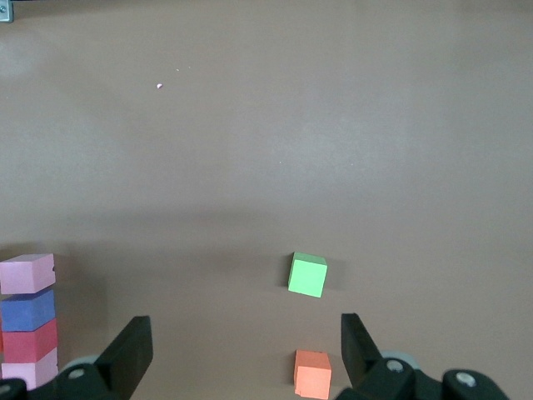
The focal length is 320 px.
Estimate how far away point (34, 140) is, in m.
0.622
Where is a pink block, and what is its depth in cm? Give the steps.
Location: (28, 272)
Edges: (26, 255), (28, 293)
Span in pixels = √((28 − 26)² + (293 − 255)²) = 38 px
True span ≈ 7.1 cm
Distance = focal length × true span / span in pixels = 320 × 7.1 / 38 = 59.8 cm
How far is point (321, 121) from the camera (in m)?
0.608
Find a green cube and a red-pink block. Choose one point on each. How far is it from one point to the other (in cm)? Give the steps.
Green cube: at (308, 271), depth ≈ 57.8 cm
Red-pink block: at (22, 346), depth ≈ 59.7 cm
Difference in the image plane ≈ 55.0 cm
Depth difference = 59.7 − 57.8 = 1.9 cm
Straight-line distance = √(difference in the image plane² + depth difference²) = √(55.0² + 1.9²) = 55.0 cm
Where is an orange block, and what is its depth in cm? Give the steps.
Location: (311, 366)
Edges: (294, 373), (329, 376)
Span in pixels = √((329 − 294)² + (376 − 373)²) = 35 px
True span ≈ 6.6 cm
Distance = focal length × true span / span in pixels = 320 × 6.6 / 35 = 60.3 cm
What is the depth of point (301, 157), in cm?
61.5
